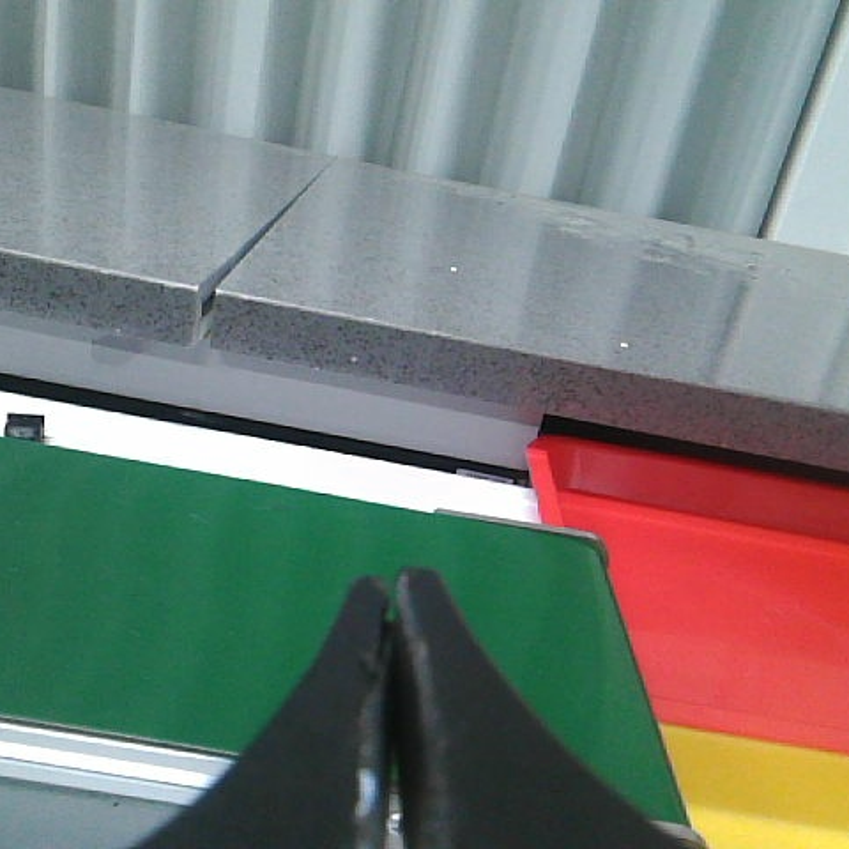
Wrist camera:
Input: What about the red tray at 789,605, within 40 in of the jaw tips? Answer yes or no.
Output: yes
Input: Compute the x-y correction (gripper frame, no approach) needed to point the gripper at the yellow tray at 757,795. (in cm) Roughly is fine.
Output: The gripper should go 14 cm to the right and 19 cm down.
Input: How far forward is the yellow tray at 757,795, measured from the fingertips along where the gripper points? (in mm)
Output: It's 172 mm.
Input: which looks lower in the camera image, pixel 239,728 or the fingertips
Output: In the camera image, pixel 239,728 appears lower than the fingertips.
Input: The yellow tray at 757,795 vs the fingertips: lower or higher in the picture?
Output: The yellow tray at 757,795 is lower in the picture.
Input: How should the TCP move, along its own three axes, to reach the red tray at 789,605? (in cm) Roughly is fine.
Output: The fingertips will meet the red tray at 789,605 after a gripper-frame move of 22 cm to the right, 21 cm down and 32 cm forward.
